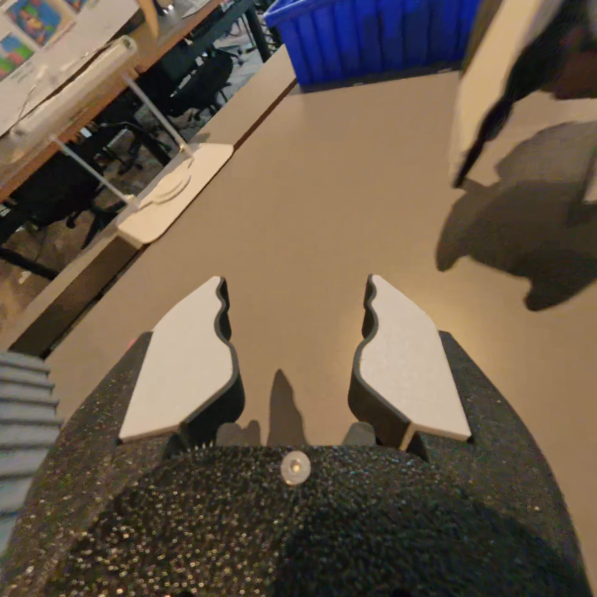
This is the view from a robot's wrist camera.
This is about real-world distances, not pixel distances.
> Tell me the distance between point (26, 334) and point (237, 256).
0.387 meters.
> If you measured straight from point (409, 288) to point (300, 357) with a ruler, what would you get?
0.108 meters.
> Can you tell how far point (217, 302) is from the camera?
0.102 meters.
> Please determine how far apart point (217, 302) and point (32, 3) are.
0.503 meters.
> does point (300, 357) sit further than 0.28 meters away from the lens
No.
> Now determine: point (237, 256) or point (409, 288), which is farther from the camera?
Point (237, 256).
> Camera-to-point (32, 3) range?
0.303 meters.
